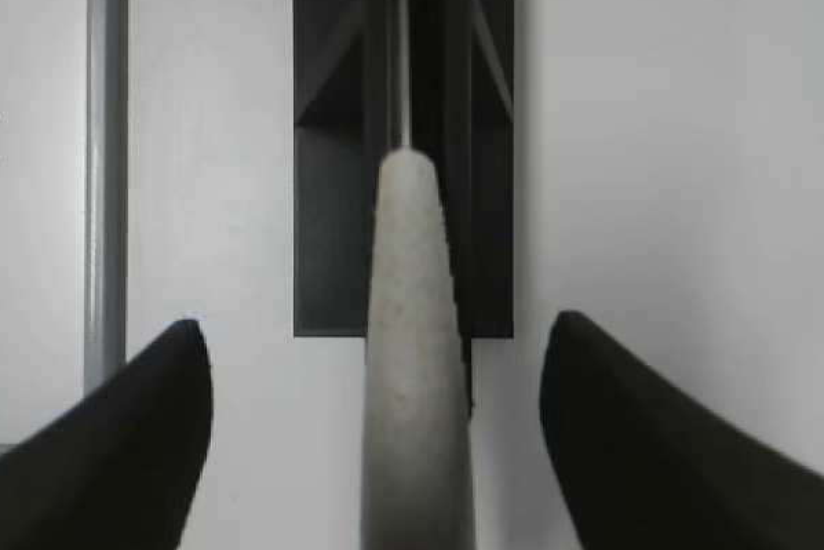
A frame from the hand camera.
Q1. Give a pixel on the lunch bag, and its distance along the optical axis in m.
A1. not visible

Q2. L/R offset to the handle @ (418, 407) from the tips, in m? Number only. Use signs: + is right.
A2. 0.006

